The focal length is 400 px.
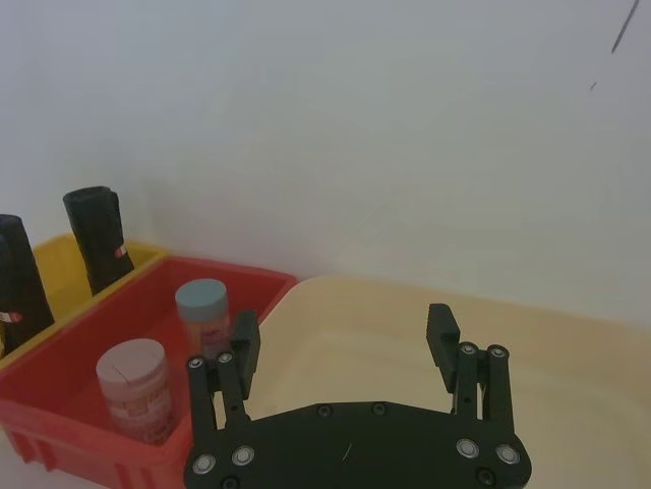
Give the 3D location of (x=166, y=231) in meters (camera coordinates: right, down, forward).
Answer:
(-0.208, -0.016, 0.514)

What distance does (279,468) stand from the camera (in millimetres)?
102

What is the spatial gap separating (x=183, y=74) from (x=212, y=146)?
78 millimetres

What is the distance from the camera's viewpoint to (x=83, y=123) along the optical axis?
488 millimetres

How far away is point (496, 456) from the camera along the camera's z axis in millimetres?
102

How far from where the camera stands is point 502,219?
1.177 feet

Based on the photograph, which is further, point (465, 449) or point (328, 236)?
point (328, 236)

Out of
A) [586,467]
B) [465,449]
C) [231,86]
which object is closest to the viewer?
[465,449]

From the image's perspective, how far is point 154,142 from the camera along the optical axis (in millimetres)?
470

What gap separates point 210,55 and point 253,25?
61mm

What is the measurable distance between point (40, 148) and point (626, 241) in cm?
67.6

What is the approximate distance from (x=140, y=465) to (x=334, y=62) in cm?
34.3

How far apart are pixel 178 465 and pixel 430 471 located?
21.4cm

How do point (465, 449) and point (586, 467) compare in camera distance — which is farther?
point (586, 467)

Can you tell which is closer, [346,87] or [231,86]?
[346,87]

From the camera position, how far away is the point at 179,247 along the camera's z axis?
516 millimetres

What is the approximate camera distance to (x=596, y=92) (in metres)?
0.288

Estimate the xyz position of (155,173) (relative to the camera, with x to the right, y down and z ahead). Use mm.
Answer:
(-210, -86, 486)

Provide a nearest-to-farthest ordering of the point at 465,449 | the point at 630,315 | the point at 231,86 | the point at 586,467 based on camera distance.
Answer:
1. the point at 465,449
2. the point at 586,467
3. the point at 630,315
4. the point at 231,86

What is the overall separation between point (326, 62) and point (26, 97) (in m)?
0.403

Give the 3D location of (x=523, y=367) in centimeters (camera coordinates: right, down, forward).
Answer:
(19.4, 12.2, 39.3)

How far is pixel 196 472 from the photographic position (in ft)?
0.340

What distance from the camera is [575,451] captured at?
1.072ft
